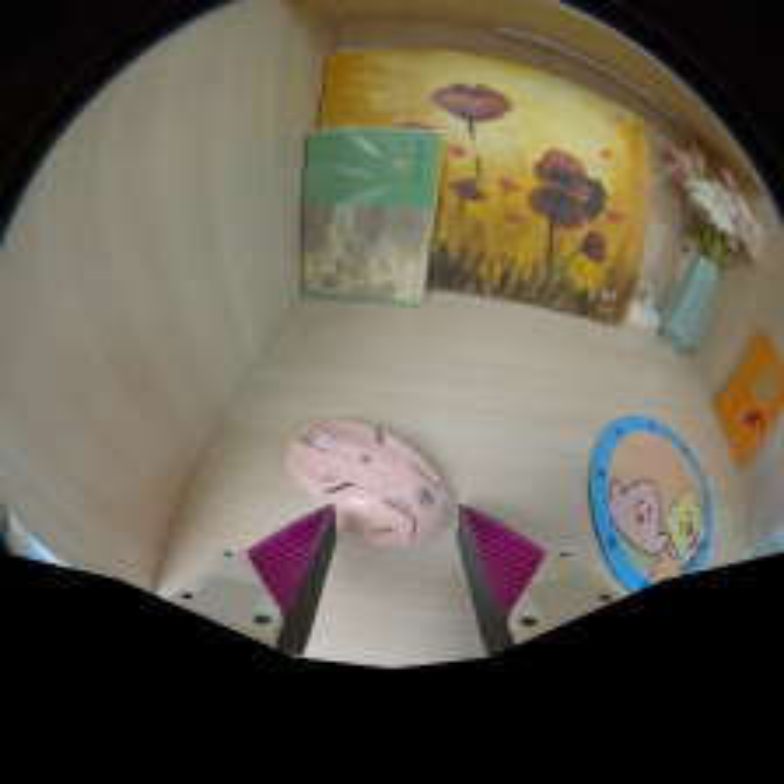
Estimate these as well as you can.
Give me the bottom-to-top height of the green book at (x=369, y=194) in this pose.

approximately 22.1 centimetres

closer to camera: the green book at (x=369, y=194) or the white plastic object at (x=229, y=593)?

the white plastic object

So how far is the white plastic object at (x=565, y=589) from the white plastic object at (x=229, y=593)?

approximately 10.7 centimetres

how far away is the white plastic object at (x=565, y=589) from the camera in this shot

approximately 7.0 centimetres

